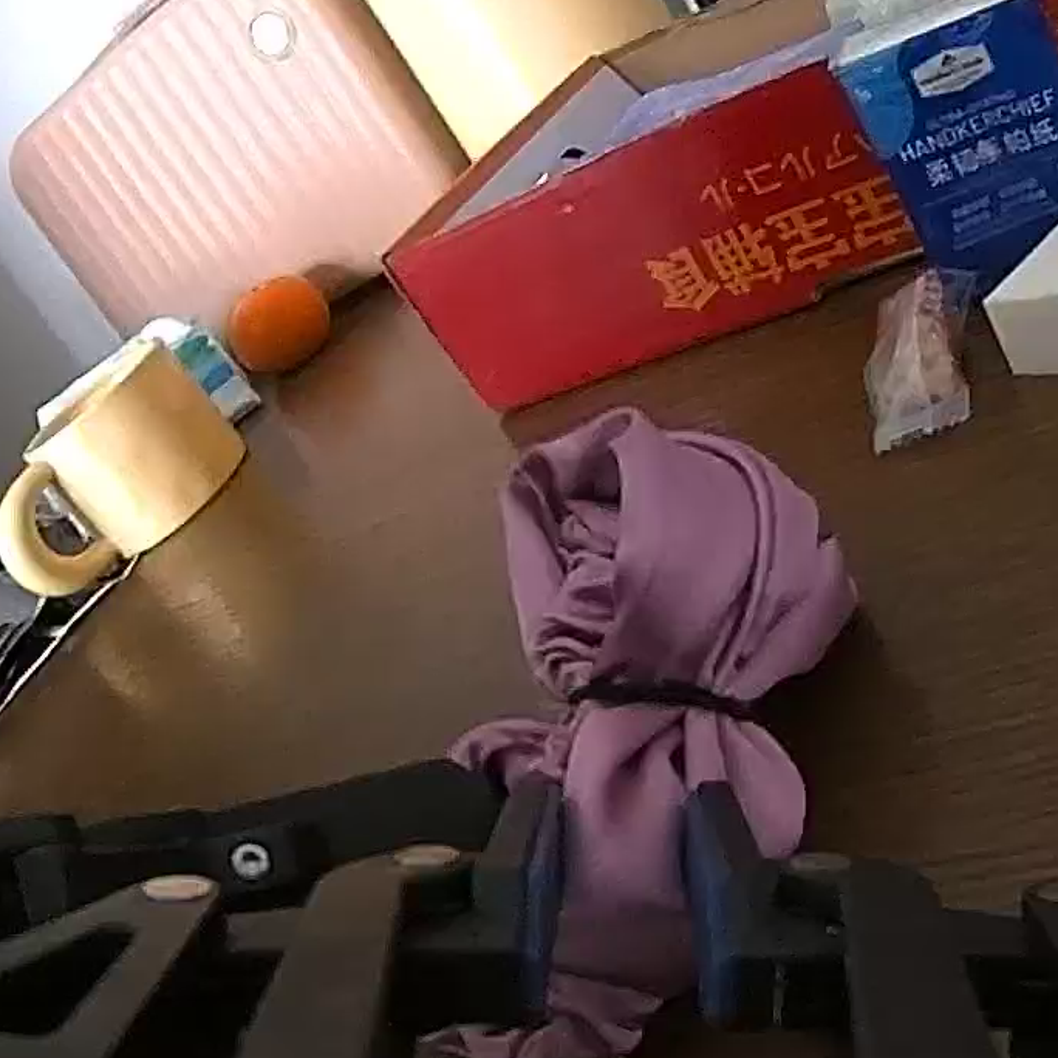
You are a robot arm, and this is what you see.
Query: If the two objects switched spots, which would shift left in the camera's view, the blue handkerchief pack at (975, 136) or the yellow mug at (124, 469)?
Result: The blue handkerchief pack.
Query: If a box is put right beside the yellow mug at (124, 469) on its left-hand side in the picture, is it horizontally closer to the small wrapped snack at (921, 368) than the yellow mug at (124, 469) is?
Result: No.
Query: In a selfie-style mirrored version of this photo, is the small wrapped snack at (921, 368) on the right side?
Result: No.
Query: Suppose the arm on whichever side of the frame is closer handles the red cardboard box at (712, 245). Is that the left-side arm?
Result: No.
